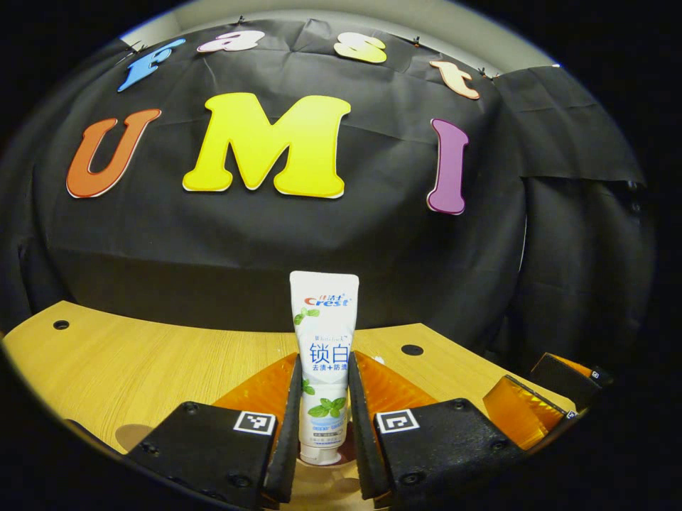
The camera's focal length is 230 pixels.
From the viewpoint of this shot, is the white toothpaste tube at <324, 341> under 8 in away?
Yep.

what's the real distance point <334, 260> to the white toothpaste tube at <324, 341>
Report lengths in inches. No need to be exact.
15

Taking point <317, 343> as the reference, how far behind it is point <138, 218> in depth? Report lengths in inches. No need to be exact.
9

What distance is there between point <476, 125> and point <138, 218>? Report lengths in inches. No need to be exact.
41

